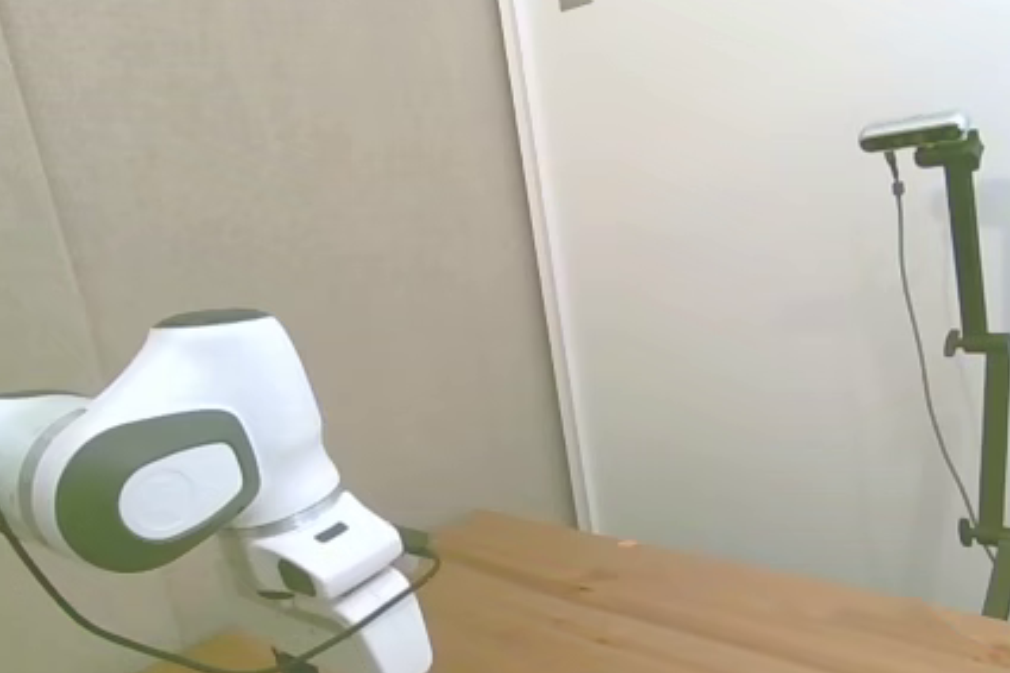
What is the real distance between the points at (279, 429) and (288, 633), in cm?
17.0
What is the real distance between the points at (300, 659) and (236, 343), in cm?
26.7
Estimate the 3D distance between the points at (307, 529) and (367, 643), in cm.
8.4
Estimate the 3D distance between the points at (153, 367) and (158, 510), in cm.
8.9
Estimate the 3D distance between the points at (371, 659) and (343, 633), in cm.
3.3
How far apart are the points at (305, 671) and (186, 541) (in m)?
0.217
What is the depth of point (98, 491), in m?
0.499
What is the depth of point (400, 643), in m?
0.599
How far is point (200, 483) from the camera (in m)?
0.532
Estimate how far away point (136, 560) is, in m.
0.518
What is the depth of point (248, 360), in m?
0.569
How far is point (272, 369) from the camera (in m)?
0.580
